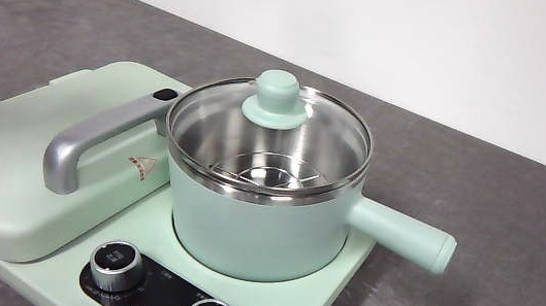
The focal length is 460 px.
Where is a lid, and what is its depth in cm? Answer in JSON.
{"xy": [310, 154], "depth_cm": 40.4}
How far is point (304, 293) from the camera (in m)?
0.36
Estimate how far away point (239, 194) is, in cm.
30.9
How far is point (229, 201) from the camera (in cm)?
31.5
